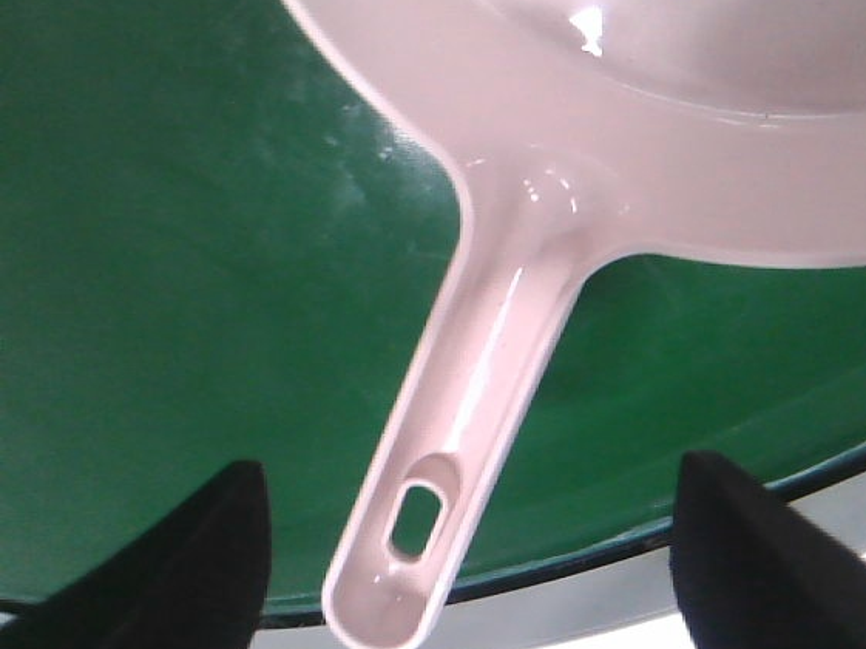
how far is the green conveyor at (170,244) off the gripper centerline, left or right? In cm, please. Left: 11.0cm
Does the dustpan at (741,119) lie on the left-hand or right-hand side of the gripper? Right
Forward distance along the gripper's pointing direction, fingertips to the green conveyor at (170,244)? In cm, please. ~17.8cm
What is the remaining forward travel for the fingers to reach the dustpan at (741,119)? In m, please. ~0.094m
